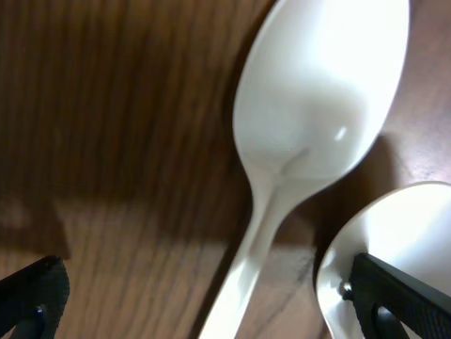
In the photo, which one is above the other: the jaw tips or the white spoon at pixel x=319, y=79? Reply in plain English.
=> In the photo, the white spoon at pixel x=319, y=79 is above the jaw tips.
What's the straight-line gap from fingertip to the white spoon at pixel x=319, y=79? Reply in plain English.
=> Distance from the fingertips to the white spoon at pixel x=319, y=79: 0.067 metres.
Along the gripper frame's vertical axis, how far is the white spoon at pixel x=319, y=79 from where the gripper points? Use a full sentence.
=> It's 0.060 metres up in the gripper's frame.
